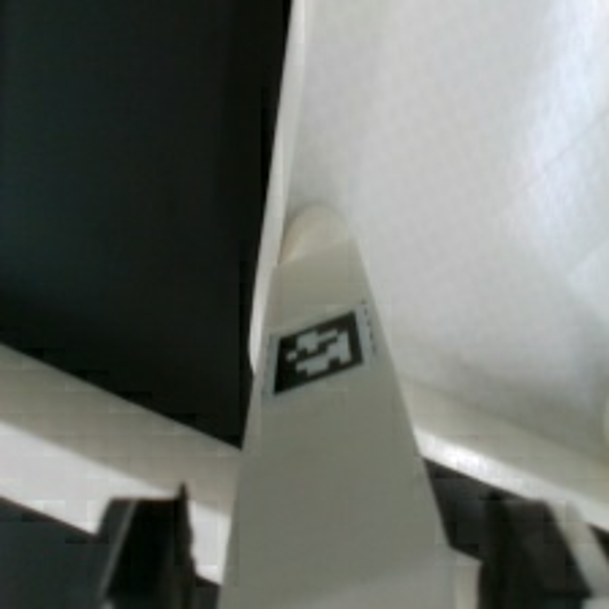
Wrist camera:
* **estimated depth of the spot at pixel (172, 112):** 6.9 inches
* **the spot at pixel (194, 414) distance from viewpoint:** 8.1 inches
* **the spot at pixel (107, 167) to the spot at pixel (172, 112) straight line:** 1.2 inches
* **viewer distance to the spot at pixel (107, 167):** 7.1 inches
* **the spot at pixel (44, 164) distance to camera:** 7.0 inches
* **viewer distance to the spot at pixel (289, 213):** 7.3 inches
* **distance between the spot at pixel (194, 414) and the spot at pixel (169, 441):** 0.5 inches
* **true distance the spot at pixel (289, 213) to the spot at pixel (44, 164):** 4.0 inches
